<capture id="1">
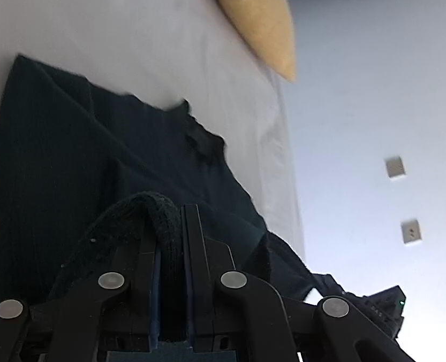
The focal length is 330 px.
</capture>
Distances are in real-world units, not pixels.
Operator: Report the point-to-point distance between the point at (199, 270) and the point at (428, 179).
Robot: 180 cm
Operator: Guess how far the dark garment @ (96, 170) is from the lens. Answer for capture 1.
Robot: 25 cm
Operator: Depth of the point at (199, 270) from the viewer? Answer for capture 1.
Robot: 9 cm
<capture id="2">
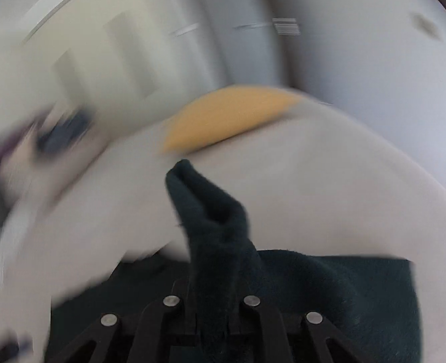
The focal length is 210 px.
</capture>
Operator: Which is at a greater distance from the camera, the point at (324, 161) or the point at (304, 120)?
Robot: the point at (304, 120)
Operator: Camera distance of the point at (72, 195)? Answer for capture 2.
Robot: 66 cm
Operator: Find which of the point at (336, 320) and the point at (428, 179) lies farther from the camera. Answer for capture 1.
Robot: the point at (428, 179)
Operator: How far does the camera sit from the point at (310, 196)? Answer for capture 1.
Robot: 176 cm
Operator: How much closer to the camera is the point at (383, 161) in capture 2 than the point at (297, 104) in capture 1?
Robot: 169 cm
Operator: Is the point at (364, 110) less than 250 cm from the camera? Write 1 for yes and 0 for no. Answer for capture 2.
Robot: 1
